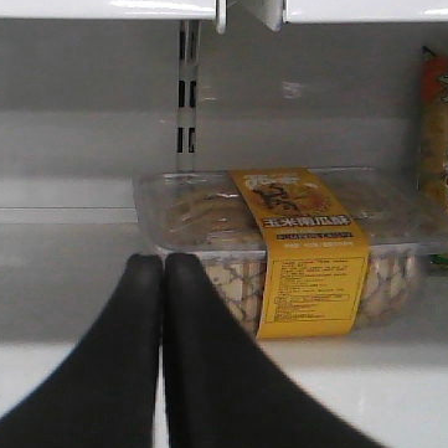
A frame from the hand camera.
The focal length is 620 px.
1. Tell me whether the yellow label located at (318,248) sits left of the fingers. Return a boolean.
false
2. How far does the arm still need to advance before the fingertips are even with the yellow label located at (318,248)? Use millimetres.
approximately 271mm
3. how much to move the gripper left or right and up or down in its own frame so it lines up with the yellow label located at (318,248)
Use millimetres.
right 111mm, down 150mm
